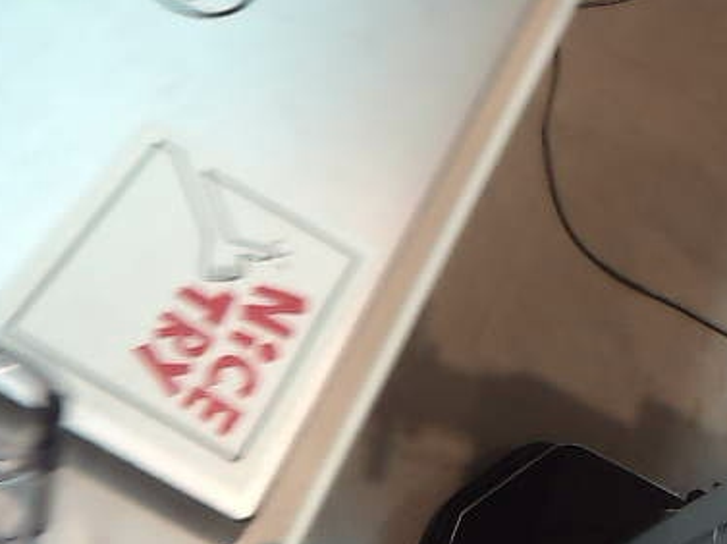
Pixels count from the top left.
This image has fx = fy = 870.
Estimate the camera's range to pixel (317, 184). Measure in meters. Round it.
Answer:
Roughly 0.29 meters from the viewpoint.
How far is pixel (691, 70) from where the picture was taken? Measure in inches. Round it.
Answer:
Looks like 56 inches.
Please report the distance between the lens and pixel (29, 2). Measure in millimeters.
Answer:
It's 298 millimeters away.
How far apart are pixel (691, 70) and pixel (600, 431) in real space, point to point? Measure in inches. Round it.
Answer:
They're about 26 inches apart.
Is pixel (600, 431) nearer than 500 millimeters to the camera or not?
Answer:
Nope.
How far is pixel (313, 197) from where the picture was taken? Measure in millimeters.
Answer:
It's about 292 millimeters away.
